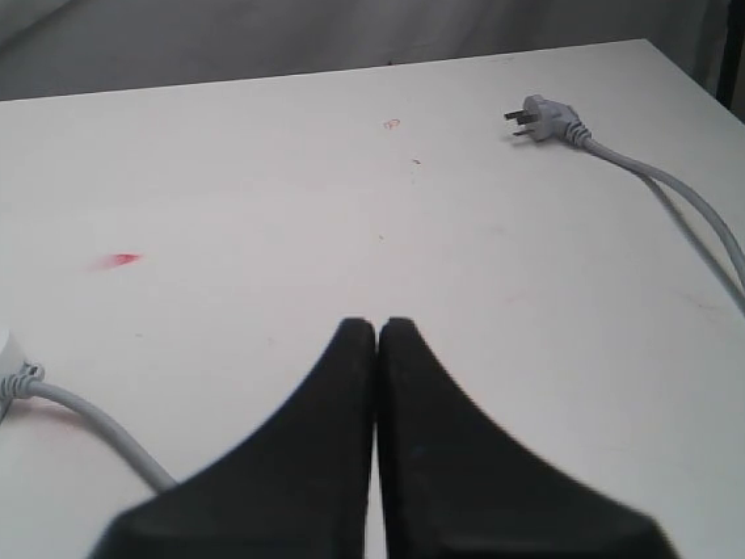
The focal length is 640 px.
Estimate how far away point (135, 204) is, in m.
0.488
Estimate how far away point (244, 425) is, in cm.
31.7
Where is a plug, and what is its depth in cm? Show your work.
Pixel: (544, 118)
Endpoints: (513, 111), (589, 132)
Apparent size = √((589 − 513)² + (132 − 111)²) = 79 px
True size ≈ 6.0 cm
Distance from the camera = focal length × true size ÷ apparent size = 640 × 6.0 ÷ 79 = 48.6 cm
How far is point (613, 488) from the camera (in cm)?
27.9
